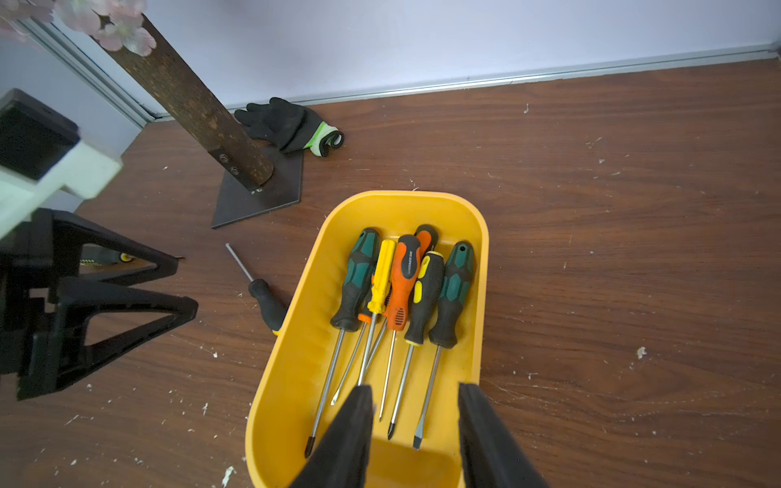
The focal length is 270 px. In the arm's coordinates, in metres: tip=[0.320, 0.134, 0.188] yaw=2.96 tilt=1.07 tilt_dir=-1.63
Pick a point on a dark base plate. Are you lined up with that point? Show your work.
Dark base plate: pixel (240, 205)
Going straight down, the gripper lands at: (447, 426)
Error right in the image ≈ -0.306 m
Error up in the image ≈ 0.280 m
Image right, in the arm's axes = (cos(yaw), sin(yaw)) = (cos(2.96), sin(2.96)) = (-0.984, 0.181)
Image up, in the arm's axes = (-sin(yaw), cos(yaw)) = (-0.181, -0.984)
Move = error right * image right + error up * image up = -0.306 * (-0.984, 0.181) + 0.280 * (-0.181, -0.984) = (0.250, -0.331) m
Target = tip + move = (0.320, 0.134) + (0.250, -0.331) = (0.570, -0.197) m
Length of the move = sqrt(0.250^2 + (-0.331)^2) = 0.415 m
Lined up (within 0.02 m)? 0.415 >= 0.02, so no
